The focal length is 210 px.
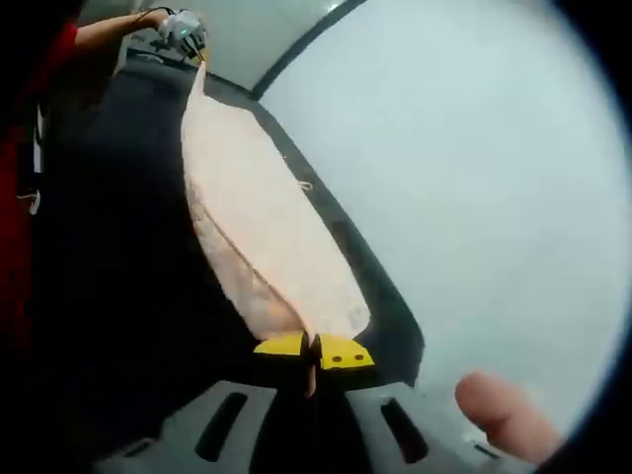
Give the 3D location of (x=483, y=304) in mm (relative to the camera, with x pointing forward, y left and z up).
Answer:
(410, -462, -187)

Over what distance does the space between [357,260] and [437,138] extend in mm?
418

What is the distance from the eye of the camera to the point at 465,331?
0.435 meters

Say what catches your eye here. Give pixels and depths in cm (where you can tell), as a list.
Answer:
- towel [259, 222]
- red sleeve [61, 43]
- pale counter [464, 178]: 44.0 cm

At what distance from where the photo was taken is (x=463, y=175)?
0.441m

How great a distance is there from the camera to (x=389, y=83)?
0.532 m

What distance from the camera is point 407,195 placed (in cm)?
53.9

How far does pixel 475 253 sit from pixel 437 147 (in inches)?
12.14

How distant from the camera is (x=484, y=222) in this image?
41.5 centimetres

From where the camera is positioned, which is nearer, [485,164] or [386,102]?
[485,164]

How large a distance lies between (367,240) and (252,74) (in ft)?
3.233

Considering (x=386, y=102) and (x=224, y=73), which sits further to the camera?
(x=224, y=73)

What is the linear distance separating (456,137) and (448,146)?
41 mm

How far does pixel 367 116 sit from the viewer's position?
0.589 metres

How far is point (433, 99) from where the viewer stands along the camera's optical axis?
460 mm

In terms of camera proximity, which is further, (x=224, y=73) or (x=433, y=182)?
(x=224, y=73)

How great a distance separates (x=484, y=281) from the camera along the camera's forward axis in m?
0.413

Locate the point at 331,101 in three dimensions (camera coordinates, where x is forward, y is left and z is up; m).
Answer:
(0.665, -0.061, 0.509)
